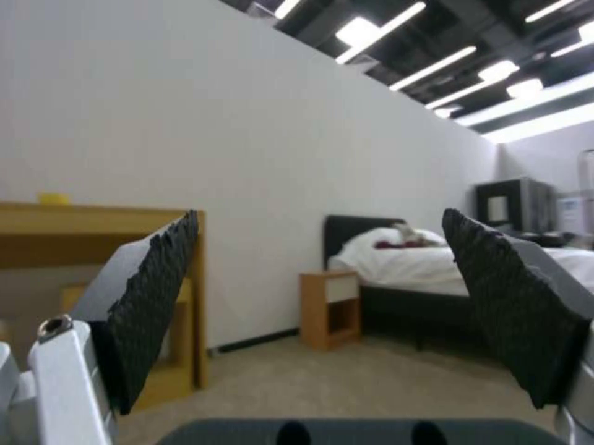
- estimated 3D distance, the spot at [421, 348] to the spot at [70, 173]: 99in.
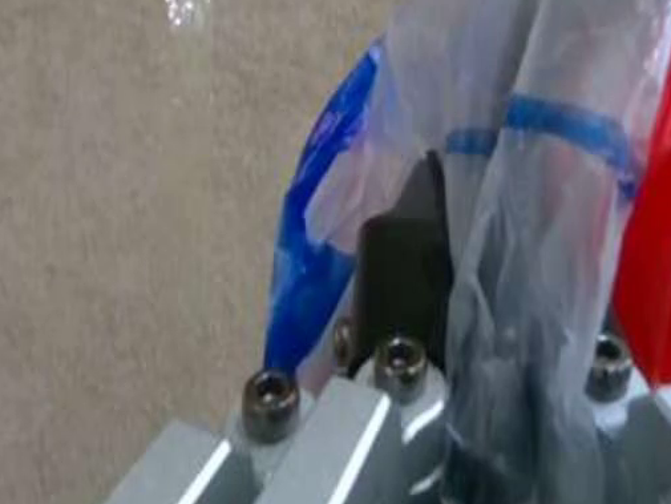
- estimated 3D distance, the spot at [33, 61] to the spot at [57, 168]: 3in.
